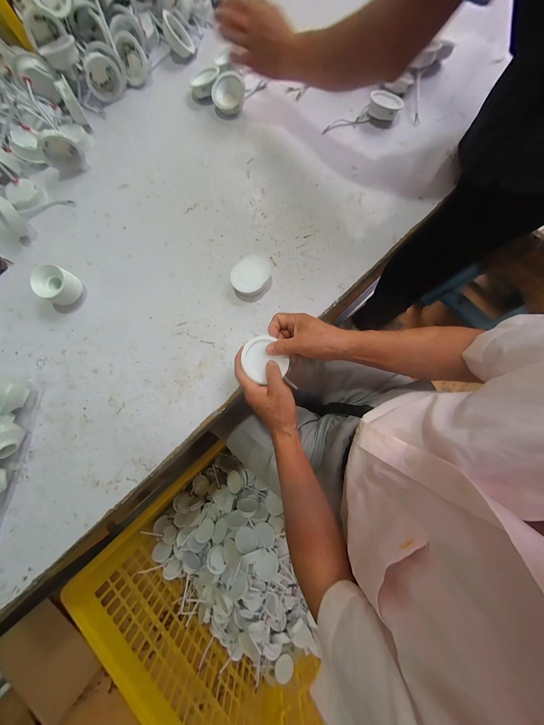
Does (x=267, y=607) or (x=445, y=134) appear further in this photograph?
(x=267, y=607)

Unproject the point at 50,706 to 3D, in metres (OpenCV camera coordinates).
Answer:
(-0.679, 1.058, 0.716)

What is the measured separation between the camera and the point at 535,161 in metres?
0.36

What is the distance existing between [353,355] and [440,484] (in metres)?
0.18

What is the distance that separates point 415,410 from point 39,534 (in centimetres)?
58.4

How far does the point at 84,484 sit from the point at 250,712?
103.8 centimetres

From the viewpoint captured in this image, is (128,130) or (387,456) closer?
(387,456)

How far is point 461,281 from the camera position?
951 mm

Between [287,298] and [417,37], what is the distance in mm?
346

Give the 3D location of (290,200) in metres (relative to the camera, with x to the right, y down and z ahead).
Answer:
(0.037, -0.321, 0.463)

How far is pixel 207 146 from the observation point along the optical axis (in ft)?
1.61

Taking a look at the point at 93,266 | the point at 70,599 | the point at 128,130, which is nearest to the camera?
the point at 93,266

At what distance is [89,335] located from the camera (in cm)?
42.1

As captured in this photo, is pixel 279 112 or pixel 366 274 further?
pixel 279 112

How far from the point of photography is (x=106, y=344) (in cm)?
41.7

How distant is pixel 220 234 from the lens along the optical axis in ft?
1.50

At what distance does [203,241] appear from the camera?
45.2cm

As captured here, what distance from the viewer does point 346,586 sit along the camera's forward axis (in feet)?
0.85

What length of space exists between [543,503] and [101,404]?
0.52m

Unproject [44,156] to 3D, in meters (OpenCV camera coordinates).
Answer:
(-0.444, -0.403, 0.456)

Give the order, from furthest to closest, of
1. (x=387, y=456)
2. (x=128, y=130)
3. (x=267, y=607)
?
1. (x=267, y=607)
2. (x=128, y=130)
3. (x=387, y=456)

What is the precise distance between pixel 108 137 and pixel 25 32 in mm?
208

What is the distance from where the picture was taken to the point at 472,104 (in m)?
0.49
